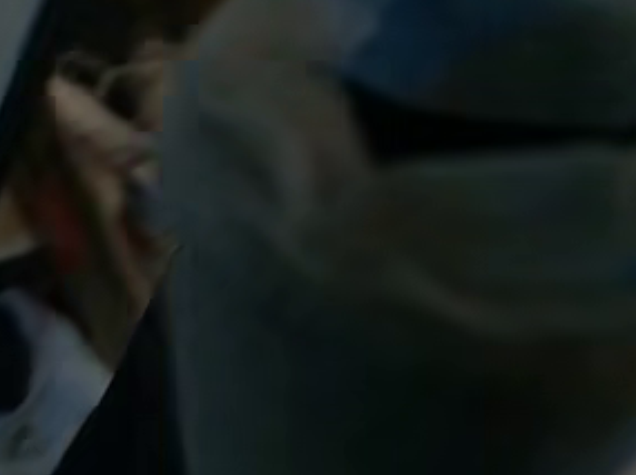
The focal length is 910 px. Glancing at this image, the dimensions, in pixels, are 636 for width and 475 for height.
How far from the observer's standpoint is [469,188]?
0.094 m

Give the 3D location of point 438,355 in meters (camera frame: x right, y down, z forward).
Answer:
(0.011, 0.011, 0.091)

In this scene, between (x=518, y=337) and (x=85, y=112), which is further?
(x=85, y=112)

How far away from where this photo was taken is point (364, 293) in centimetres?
9.1

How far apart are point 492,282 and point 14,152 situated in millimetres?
630

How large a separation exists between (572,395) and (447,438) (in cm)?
1.3

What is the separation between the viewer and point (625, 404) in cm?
9.9

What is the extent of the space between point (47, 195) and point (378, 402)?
736 mm

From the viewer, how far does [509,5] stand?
0.311 feet

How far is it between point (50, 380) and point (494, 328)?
2.347ft

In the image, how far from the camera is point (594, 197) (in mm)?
94

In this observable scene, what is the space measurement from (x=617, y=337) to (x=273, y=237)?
3.5 cm

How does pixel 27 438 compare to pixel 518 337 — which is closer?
pixel 518 337

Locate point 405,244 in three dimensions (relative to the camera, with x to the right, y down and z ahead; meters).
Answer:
(0.008, 0.000, 0.093)

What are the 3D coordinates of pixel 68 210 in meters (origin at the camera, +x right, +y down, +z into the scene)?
(-0.216, -0.023, 0.761)

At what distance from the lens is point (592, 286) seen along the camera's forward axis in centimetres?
9.2

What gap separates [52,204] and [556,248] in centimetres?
73.9

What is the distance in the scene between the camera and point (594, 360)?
3.64 inches

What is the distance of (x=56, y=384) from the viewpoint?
758mm

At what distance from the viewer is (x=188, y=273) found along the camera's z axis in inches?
3.97
